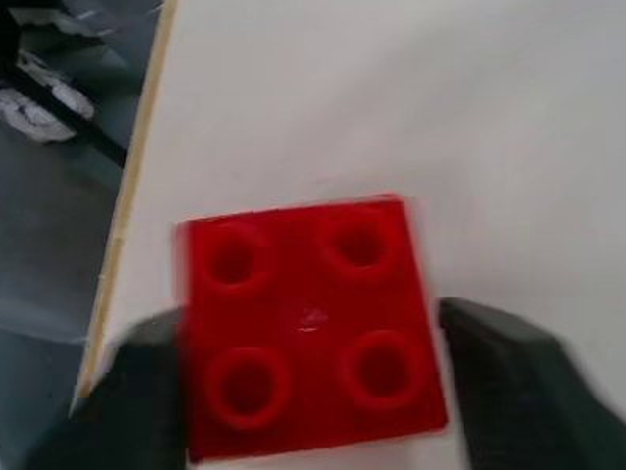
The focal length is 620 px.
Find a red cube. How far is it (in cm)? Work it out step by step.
Position in the image: (313, 326)
Edge pixels: (182, 343), (428, 312)
Apparent size = √((428 - 182)² + (343 - 312)²) = 248 px
Physical size ≈ 3.6 cm
Depth = focal length · physical size / apparent size = 620 · 3.6 / 248 = 9.0 cm
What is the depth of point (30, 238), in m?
0.31
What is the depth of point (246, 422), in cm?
8.4
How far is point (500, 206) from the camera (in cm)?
12.5
